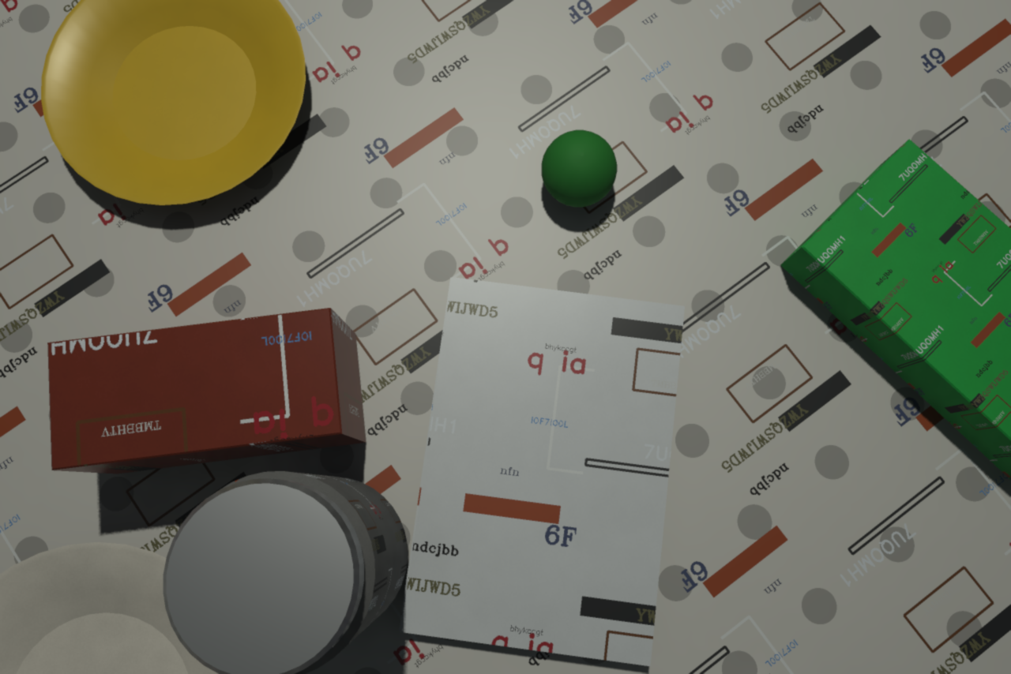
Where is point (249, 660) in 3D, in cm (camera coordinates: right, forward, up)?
(-9.8, 33.4, -12.4)

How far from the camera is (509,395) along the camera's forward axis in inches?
18.94

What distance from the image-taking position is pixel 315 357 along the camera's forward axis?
42.4cm

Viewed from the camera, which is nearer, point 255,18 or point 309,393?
point 309,393

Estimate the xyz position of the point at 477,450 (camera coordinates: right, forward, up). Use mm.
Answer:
(-15, 476, -62)

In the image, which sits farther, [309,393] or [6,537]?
[6,537]

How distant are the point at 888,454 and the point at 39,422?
1.557 feet

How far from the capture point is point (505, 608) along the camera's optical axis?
0.461m

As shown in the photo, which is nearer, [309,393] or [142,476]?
[309,393]

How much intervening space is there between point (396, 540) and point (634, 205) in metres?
0.234

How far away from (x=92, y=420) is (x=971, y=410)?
44.3 centimetres

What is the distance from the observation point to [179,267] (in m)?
0.507

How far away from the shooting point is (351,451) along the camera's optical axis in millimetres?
488

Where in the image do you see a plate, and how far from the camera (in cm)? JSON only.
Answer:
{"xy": [172, 94], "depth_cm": 52.2}

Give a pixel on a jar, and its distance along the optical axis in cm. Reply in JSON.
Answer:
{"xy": [282, 571], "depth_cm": 34.0}

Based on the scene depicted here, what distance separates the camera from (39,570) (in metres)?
0.460

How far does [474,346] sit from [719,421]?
144 millimetres

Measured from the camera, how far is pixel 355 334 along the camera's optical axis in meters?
0.496

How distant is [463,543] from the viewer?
1.532 ft
